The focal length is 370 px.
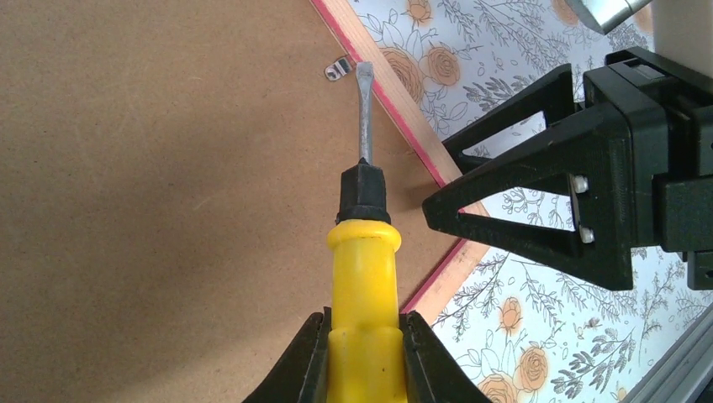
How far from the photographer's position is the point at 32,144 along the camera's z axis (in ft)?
0.390

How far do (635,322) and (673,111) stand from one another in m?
0.260

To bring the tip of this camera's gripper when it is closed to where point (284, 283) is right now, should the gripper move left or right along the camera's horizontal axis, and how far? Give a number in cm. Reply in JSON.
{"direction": "left", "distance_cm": 3.2}

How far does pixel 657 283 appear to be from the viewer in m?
0.322

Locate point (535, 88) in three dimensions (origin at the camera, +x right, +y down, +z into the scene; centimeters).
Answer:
(8.6, -5.4, 17.5)

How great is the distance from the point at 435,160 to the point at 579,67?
8.35 inches

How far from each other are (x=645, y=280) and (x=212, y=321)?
352mm

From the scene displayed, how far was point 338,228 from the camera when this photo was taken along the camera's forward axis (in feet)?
0.291

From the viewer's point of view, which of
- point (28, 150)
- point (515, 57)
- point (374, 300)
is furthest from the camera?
point (515, 57)

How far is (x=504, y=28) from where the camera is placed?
271 mm

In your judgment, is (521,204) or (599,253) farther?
(521,204)

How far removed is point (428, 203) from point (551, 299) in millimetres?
153

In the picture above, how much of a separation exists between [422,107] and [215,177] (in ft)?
0.427

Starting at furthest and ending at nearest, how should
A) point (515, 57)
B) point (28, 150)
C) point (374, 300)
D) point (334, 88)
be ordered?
1. point (515, 57)
2. point (334, 88)
3. point (28, 150)
4. point (374, 300)

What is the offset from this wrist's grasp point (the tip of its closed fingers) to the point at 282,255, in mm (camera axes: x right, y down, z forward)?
(-34, -11, 58)

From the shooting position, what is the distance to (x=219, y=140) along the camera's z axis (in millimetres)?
147

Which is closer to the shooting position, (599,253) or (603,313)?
(599,253)

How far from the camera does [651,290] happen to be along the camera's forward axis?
1.029 feet

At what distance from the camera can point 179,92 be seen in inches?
5.62

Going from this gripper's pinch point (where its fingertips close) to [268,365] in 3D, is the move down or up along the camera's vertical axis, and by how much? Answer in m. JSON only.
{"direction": "down", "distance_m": 0.031}

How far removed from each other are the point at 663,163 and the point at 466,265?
0.359 ft

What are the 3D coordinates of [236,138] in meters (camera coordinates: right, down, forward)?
(-0.050, -0.026, 0.151)

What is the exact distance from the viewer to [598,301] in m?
0.275

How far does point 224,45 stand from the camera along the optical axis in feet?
0.506

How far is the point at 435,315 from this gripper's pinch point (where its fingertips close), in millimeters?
105

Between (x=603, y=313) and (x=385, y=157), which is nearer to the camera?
(x=385, y=157)

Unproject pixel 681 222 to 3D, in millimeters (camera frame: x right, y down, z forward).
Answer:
(99, 7, 110)
